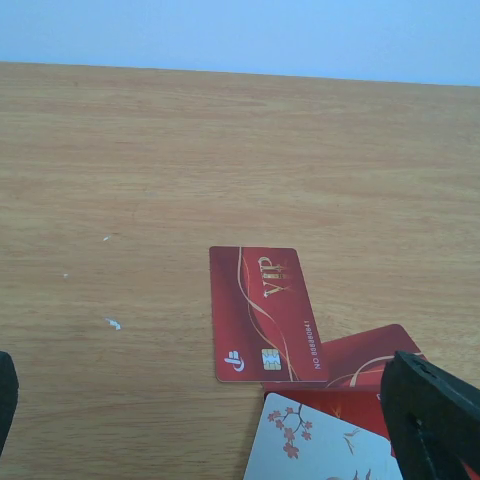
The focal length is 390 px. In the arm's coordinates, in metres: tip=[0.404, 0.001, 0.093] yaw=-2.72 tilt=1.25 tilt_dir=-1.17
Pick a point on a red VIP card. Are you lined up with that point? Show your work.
Red VIP card: at (265, 332)
Going straight down, the gripper lands at: (184, 474)
Gap right in the image ≈ 0.039 m
Gap up in the image ≈ 0.065 m
Image right, in the arm's axes = (cos(yaw), sin(yaw)) = (cos(-2.72), sin(-2.72)) = (-0.912, -0.409)
Image up, in the arm's axes = (-sin(yaw), cos(yaw)) = (0.409, -0.912)
Move = gap right × image right + gap up × image up = 0.039 × (-0.912, -0.409) + 0.065 × (0.409, -0.912) = (-0.009, -0.075) m
New position = tip + move = (0.404, 0.001) + (-0.009, -0.075) = (0.395, -0.074) m
Distance to move = √((-0.009)² + (-0.075)²) = 0.076 m
Lined up (within 0.02 m)? 0.076 ≥ 0.02, so no
